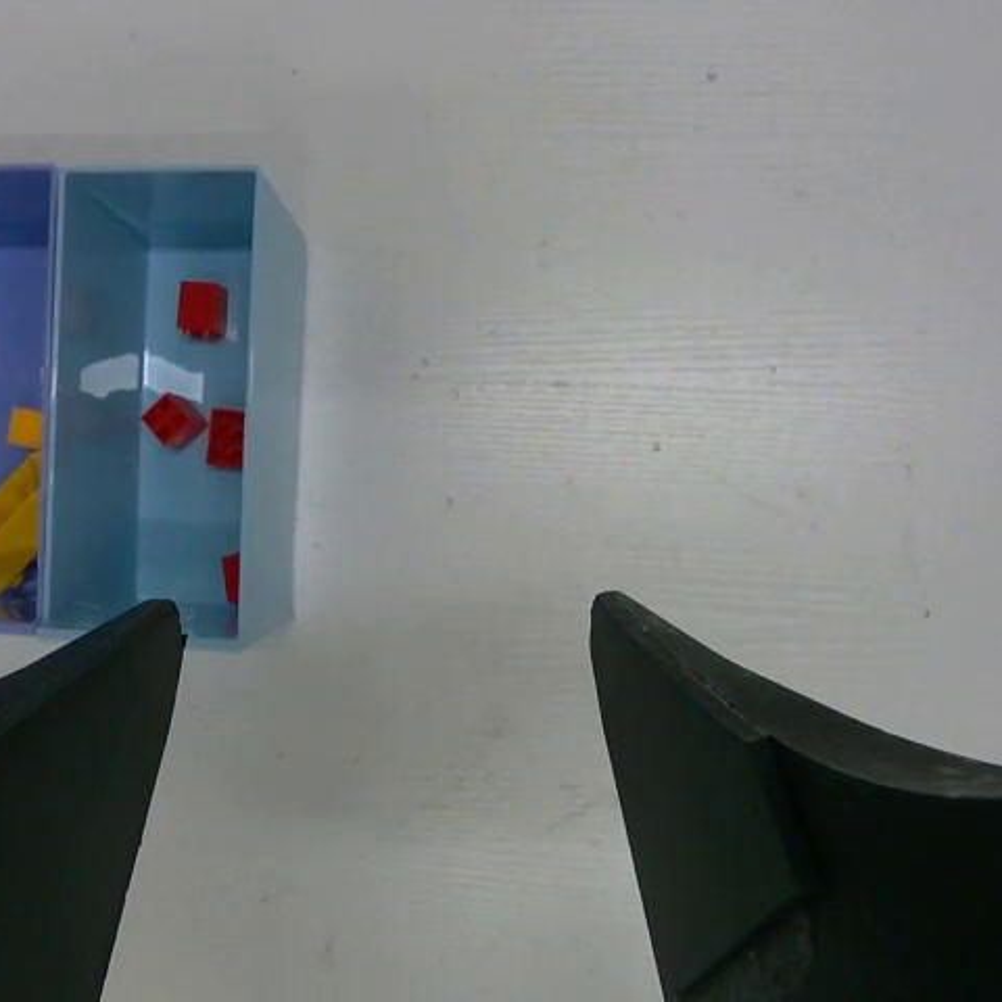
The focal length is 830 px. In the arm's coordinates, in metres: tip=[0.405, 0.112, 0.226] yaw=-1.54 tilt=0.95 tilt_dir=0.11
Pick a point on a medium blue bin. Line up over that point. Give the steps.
Medium blue bin: at (142, 522)
Spot straight below the gripper: (455, 584)
Gap right in the picture ≈ -0.134 m
Gap up in the picture ≈ 0.028 m
Picture right, in the arm's axes = (cos(yaw), sin(yaw)) = (cos(-1.54), sin(-1.54)) = (0.031, -1.000)
Picture up, in the arm's axes = (-sin(yaw), cos(yaw)) = (1.000, 0.031)
Move = gap right × picture right + gap up × picture up = -0.134 × (0.031, -1.000) + 0.028 × (1.000, 0.031) = (0.024, 0.135) m
Goal = tip + move = (0.405, 0.112) + (0.024, 0.135) = (0.429, 0.247) m
Length of the move = √(0.024² + 0.135²) = 0.137 m
Already lined up (within 0.02 m)? 0.137 ≥ 0.02, so no
